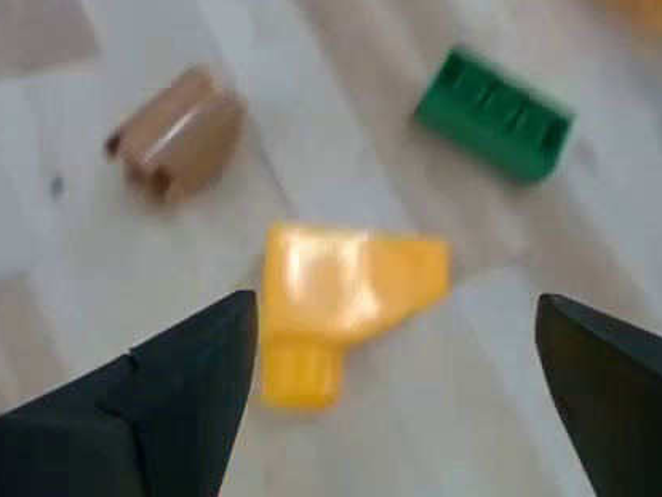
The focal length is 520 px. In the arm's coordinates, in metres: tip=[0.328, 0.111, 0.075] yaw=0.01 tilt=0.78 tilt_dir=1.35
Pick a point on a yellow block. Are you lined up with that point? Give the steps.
Yellow block: at (342, 310)
Spot straight below the gripper: (341, 354)
Gap right in the image: about -0.001 m
Gap up in the image: about 0.013 m
Image right, in the arm's axes = (cos(yaw), sin(yaw)) = (cos(0.01), sin(0.01)) = (1.000, 0.010)
Image up, in the arm's axes = (-sin(yaw), cos(yaw)) = (-0.010, 1.000)
Move = gap right * image right + gap up * image up = -0.001 * (1.000, 0.010) + 0.013 * (-0.010, 1.000) = (-0.001, 0.013) m
New position = tip + move = (0.328, 0.111) + (-0.001, 0.013) = (0.327, 0.124) m
Distance to move = sqrt((-0.001)^2 + 0.013^2) = 0.013 m
Lined up (within 0.02 m)? 0.013 < 0.02, so yes
